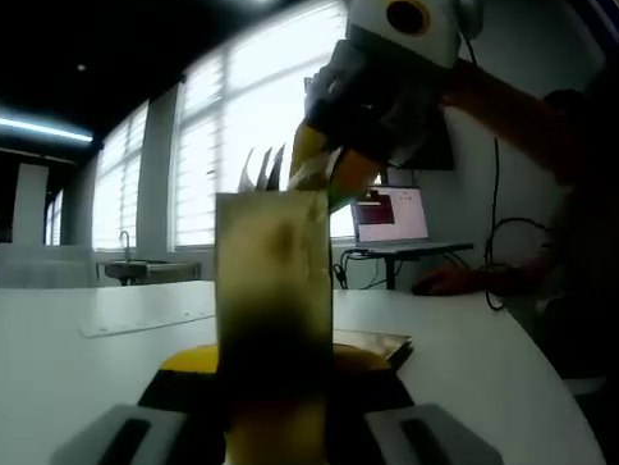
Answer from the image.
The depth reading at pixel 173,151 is 240.4 cm.
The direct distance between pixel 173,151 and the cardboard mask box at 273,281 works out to 281.3 cm.
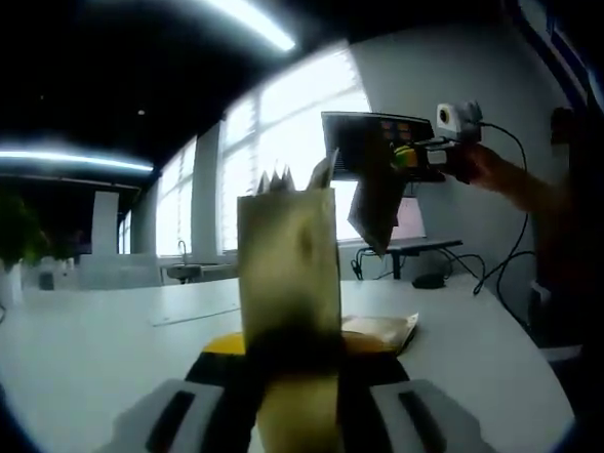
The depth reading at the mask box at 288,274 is 7.7 cm.
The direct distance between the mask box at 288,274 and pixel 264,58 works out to 296.9 cm.
